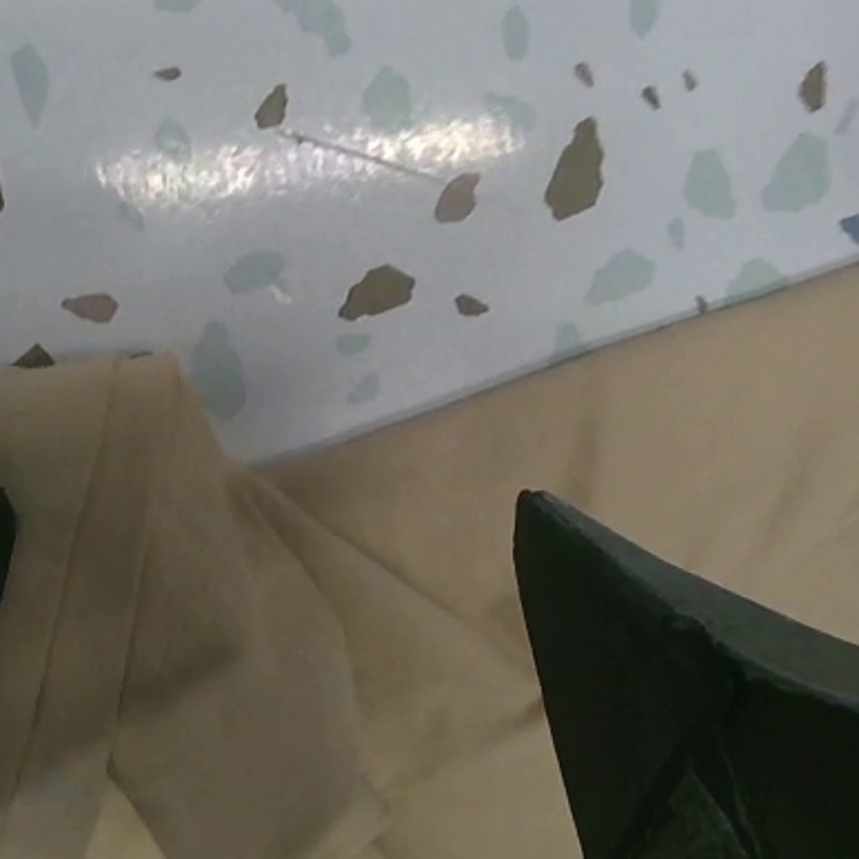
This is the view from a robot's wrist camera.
<question>need to line the fingers up with the tan cloth @ (x=797, y=445), which way, left or right? Reply in plain English.</question>
<answer>From the hand's current position, the tan cloth @ (x=797, y=445) is to the right.</answer>
<question>Estimate how much forward motion is left before the fingertips come level with the tan cloth @ (x=797, y=445). Reply in plain English.</question>
<answer>For the fingertips to be even with the tan cloth @ (x=797, y=445), the arm must advance 6.1 cm.</answer>
